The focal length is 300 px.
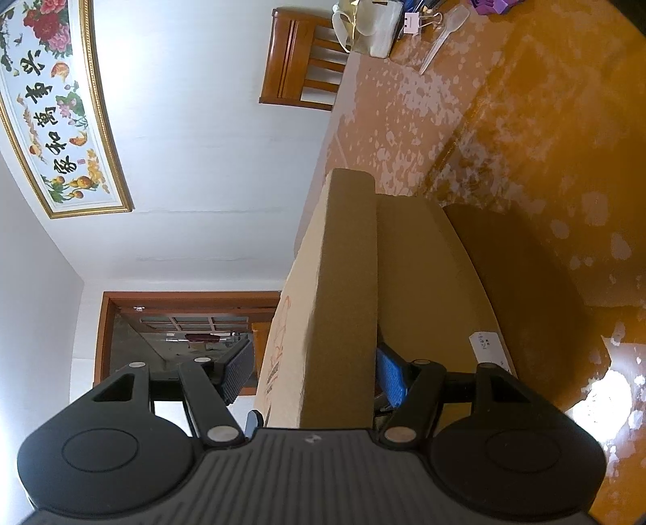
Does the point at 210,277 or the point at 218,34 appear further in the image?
the point at 210,277

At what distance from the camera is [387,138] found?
1.155ft

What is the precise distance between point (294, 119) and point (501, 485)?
1.295m

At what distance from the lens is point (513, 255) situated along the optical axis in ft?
0.579

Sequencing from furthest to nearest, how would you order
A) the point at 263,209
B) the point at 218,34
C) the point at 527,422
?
the point at 263,209 > the point at 218,34 > the point at 527,422

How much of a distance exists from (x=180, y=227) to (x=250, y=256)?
1.742 ft

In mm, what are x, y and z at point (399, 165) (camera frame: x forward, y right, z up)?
(331, 104, 132)

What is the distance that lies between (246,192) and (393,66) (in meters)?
1.245

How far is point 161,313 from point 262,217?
1.273 meters

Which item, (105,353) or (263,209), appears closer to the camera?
(263,209)

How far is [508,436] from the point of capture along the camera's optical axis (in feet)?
0.159

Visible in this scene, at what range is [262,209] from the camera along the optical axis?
1.596 metres

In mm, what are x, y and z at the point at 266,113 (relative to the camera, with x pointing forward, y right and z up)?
(1084, -186, 663)

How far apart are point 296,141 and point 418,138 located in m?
1.057

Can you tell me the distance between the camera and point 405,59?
11.17 inches

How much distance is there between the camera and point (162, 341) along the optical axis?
3274 millimetres

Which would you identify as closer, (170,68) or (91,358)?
(170,68)

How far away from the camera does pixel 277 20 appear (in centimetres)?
70.6

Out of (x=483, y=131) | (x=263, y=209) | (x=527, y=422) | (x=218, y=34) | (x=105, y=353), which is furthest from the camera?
(x=105, y=353)

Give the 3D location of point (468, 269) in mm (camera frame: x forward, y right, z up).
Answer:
(194, 111, 5)

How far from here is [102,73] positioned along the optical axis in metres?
0.733

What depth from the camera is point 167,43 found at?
0.726 meters

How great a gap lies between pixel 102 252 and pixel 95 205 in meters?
0.478
